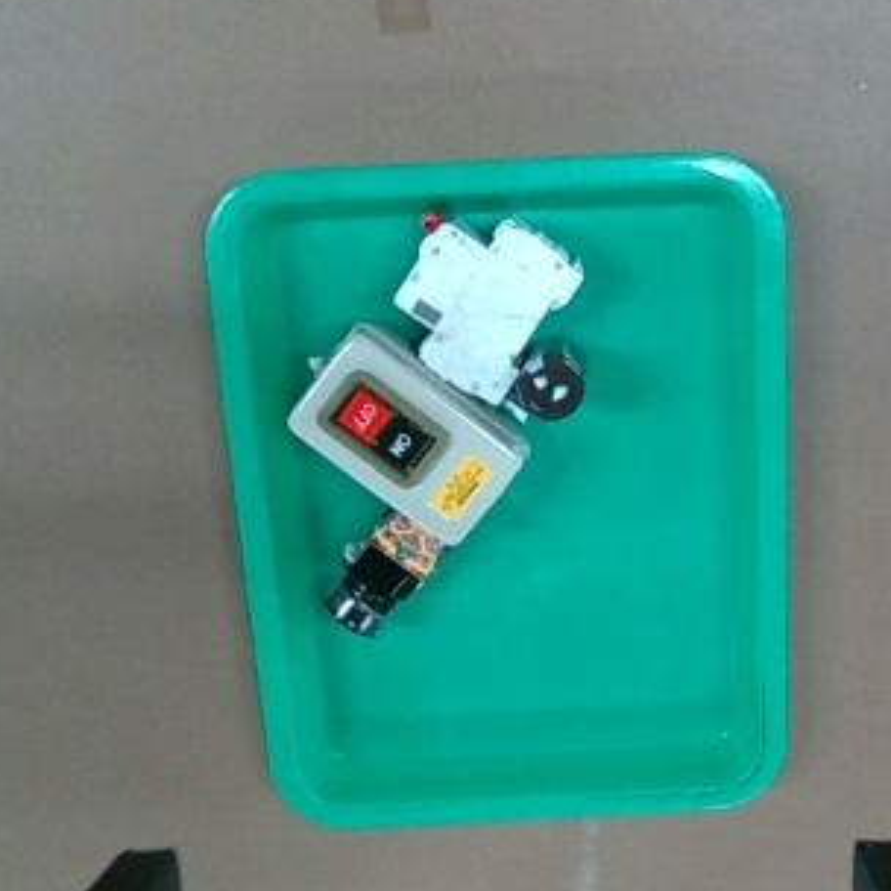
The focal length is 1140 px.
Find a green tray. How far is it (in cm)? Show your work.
Location: (590, 657)
Opposite edges: (492, 161), (522, 817)
Size in pixels = sqrt((522 - 492)^2 + (817 - 161)^2) = 657 px
True size: about 33.2 cm
Depth = focal length * true size / size in pixels = 1140 * 33.2 / 657 = 57.6 cm
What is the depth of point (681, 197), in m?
0.530
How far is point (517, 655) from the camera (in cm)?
59.8
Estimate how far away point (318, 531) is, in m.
0.576
